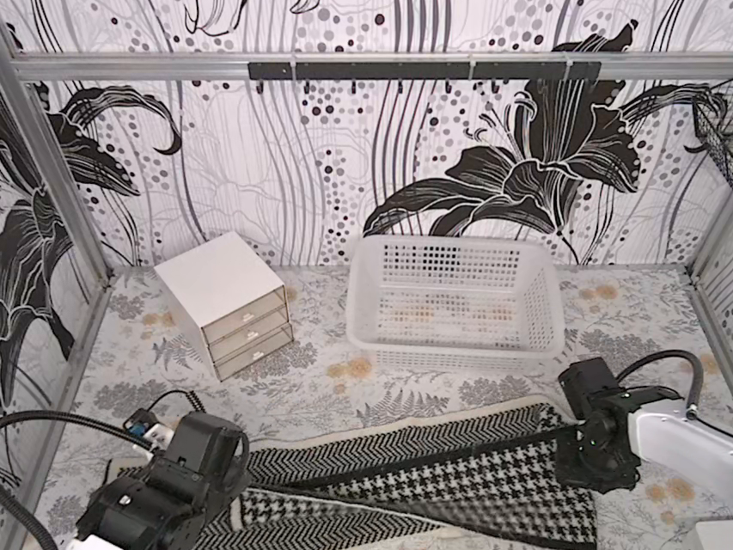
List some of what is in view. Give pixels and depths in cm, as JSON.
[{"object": "white plastic perforated basket", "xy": [418, 303], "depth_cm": 116.8}, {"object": "small white drawer cabinet", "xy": [238, 310], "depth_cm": 99.7}]
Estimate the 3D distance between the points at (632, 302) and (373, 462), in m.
0.594
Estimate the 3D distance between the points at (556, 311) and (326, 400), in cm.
41.0
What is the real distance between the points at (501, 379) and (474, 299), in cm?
18.2
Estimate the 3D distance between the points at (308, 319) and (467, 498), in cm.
43.9
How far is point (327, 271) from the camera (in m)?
1.261
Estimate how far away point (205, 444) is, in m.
0.581
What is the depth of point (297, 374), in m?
1.081
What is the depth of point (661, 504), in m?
0.923
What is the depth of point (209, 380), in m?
1.072
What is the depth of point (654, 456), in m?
0.638
